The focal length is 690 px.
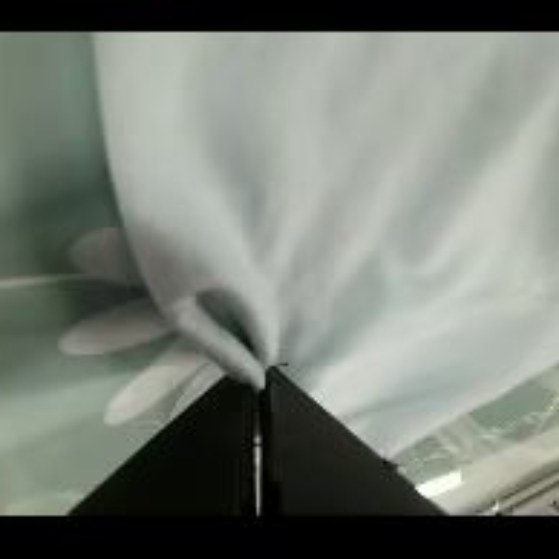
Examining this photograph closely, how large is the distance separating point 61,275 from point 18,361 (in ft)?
0.070

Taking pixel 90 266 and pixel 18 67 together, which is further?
pixel 90 266

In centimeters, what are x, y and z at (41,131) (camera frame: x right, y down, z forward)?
(-3.8, -2.4, 11.0)

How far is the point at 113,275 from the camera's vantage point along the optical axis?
0.134 m

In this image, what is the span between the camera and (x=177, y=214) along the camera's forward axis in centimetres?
13.0

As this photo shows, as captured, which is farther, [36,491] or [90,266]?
[36,491]

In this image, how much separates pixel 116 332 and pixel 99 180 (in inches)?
1.49

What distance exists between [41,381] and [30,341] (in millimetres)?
12

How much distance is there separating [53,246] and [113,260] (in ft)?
0.041

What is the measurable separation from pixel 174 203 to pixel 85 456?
7.1cm

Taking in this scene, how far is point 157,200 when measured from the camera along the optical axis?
0.126m

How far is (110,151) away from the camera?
0.116 meters

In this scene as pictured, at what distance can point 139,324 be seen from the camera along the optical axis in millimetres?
147

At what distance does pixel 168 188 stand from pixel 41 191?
22mm

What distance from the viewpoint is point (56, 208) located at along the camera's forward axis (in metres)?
0.119

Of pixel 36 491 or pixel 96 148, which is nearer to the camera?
pixel 96 148

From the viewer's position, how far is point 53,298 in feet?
0.427

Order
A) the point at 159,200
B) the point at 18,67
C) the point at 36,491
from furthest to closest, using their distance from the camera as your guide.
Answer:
the point at 36,491
the point at 159,200
the point at 18,67

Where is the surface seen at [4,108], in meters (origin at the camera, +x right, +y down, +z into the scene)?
(-0.042, -0.026, 0.105)

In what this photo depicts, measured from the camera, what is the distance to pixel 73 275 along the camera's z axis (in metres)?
0.130

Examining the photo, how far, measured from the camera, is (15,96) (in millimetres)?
105

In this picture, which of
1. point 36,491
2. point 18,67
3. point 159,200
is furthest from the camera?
point 36,491

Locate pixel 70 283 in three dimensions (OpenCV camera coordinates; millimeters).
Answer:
(-40, 1, 130)
